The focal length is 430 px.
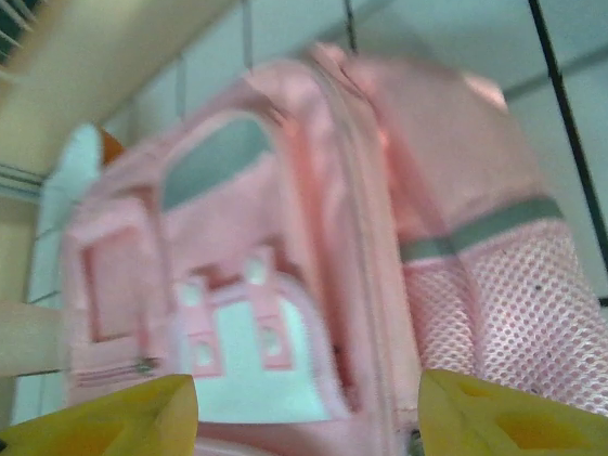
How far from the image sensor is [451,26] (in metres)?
0.232

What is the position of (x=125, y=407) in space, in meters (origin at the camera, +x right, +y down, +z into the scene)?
(-0.031, 0.031, 0.073)

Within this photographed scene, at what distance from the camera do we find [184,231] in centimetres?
25.8

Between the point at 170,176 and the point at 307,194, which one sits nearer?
the point at 307,194

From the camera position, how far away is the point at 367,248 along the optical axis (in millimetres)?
179

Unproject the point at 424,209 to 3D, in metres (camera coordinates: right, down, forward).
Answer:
(0.051, -0.008, 0.182)

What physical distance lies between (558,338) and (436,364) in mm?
44

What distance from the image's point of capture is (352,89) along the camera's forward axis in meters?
0.209

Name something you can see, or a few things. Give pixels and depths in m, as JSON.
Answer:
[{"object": "bag", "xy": [307, 244], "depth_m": 0.194}]

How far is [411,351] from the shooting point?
0.556 ft

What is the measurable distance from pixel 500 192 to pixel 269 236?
10.2 centimetres

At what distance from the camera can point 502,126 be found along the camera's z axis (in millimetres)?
167

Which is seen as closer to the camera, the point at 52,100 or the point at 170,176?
the point at 170,176

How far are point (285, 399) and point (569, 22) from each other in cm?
20.9

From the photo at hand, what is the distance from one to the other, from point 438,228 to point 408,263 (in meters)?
0.020

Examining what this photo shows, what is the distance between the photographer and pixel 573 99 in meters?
0.184

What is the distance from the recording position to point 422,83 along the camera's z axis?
187mm

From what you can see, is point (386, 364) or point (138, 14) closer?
point (386, 364)
